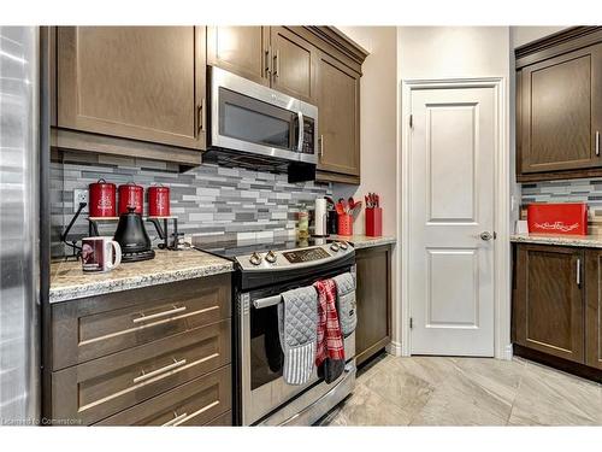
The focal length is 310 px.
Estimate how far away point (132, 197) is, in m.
1.49
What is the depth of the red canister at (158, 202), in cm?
158.5
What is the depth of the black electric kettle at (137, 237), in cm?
131.1
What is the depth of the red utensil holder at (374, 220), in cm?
251.8
